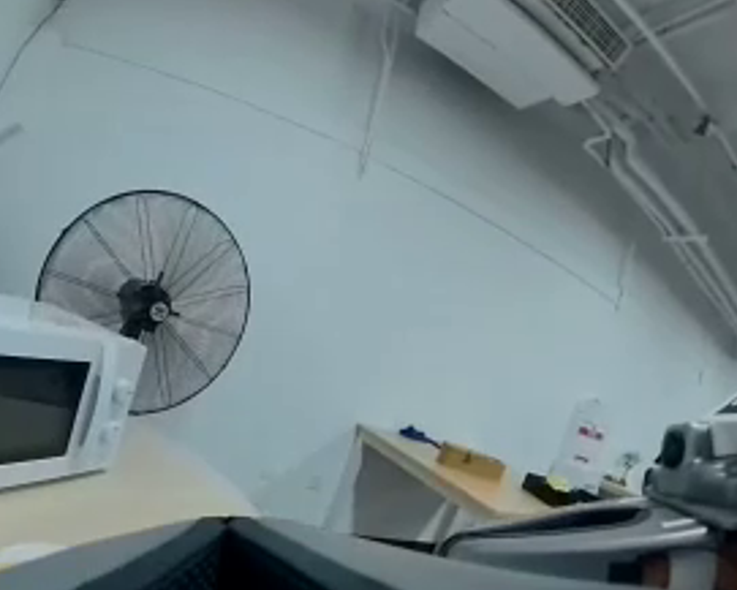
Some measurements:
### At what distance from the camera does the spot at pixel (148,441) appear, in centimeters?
83.6 cm from the camera.

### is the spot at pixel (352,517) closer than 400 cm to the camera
yes

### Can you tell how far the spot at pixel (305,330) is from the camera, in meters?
It's roughly 2.090 m from the lens.

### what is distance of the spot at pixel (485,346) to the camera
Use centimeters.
That's 273.2 cm.

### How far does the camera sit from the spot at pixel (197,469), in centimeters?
About 81.3 cm.

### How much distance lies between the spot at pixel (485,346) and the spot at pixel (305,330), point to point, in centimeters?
Roughly 124.6 cm in a straight line.

